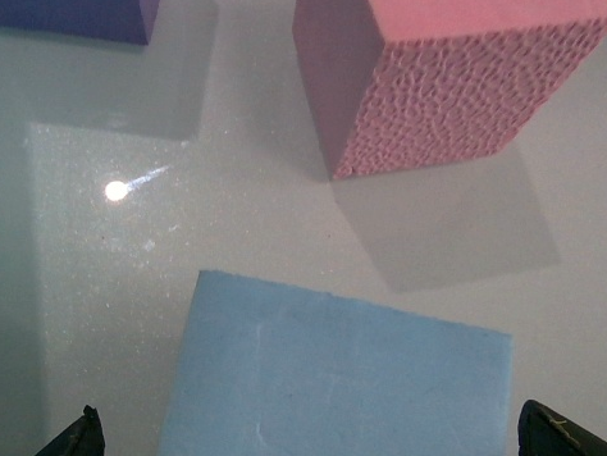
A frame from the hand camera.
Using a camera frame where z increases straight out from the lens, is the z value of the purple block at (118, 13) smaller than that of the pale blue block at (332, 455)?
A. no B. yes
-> A.
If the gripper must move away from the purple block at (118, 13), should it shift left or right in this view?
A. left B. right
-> B.
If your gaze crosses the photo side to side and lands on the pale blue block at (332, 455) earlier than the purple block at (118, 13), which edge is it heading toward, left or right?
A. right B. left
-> B.
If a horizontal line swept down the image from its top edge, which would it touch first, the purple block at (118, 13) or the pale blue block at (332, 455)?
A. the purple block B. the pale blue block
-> A.
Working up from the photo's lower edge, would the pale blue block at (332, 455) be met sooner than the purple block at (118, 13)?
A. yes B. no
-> A.
